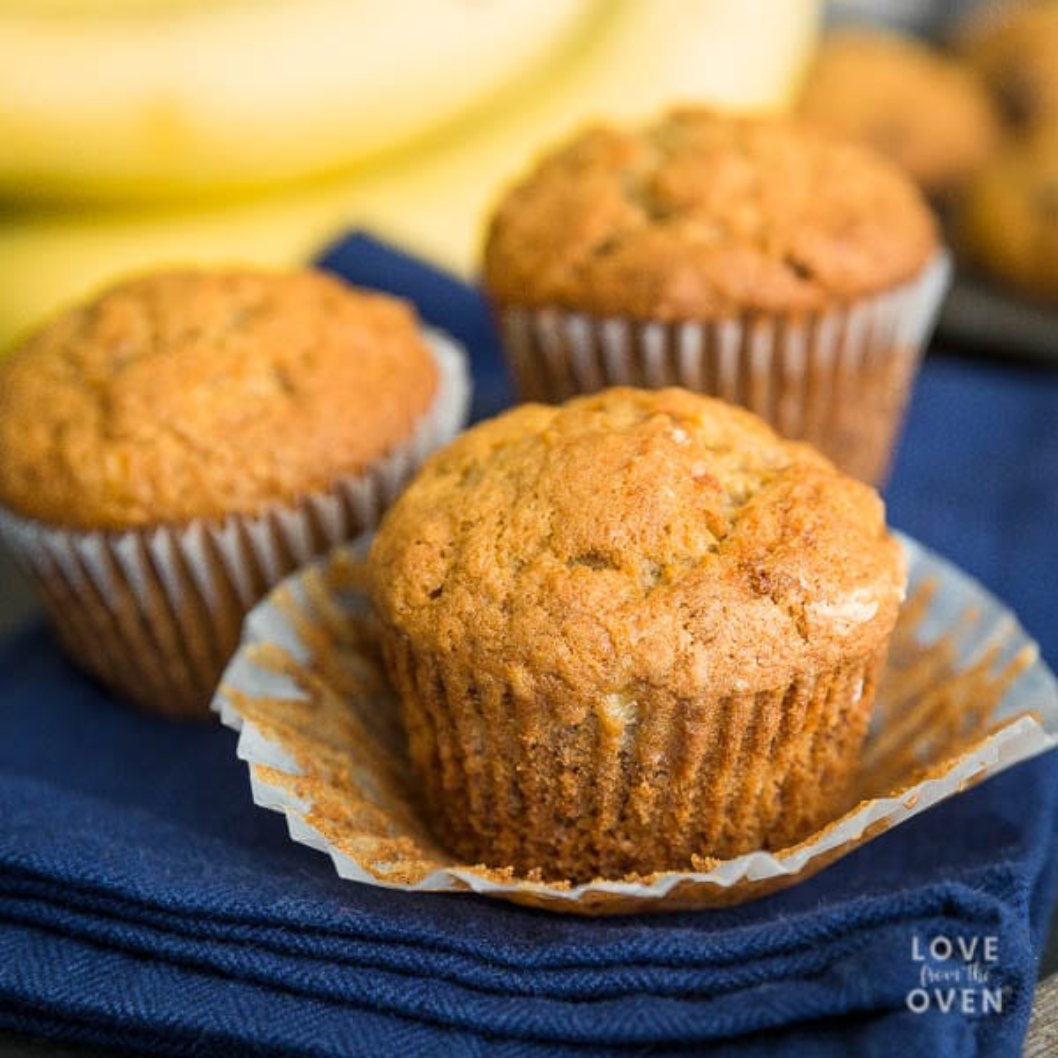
the peeled back paper wrapper located at (376, 797) max extent = 11 centimeters
3D distance between the peeled back paper wrapper located at (376, 797) and the blurred muffin in background located at (723, 274) = 10 centimeters
longest side of the white pleated cupcake liner located at (750, 362) = 7 centimeters
the blurred muffin in background located at (723, 274) longest dimension = 7 centimeters
Euclidean distance the white pleated cupcake liner located at (750, 362) to the unwrapped muffin located at (633, 632) = 9 centimeters
nearer to lens (the unwrapped muffin located at (633, 632) / the white pleated cupcake liner located at (750, 362)) = the unwrapped muffin
